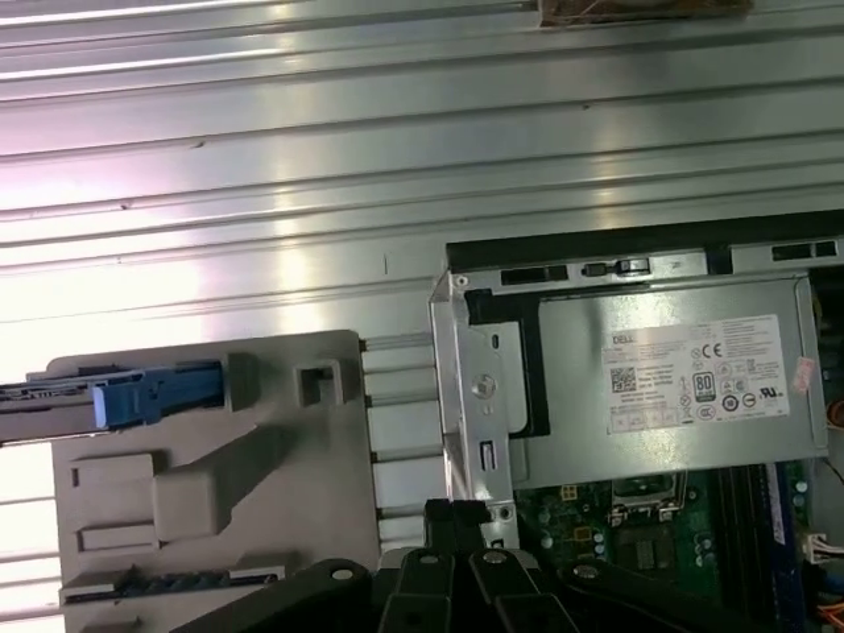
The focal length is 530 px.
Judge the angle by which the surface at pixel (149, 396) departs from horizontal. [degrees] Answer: 85
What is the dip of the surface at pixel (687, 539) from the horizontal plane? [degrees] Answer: 2
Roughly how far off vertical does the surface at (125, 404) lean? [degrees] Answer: 15
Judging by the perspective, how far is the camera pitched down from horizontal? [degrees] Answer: 86
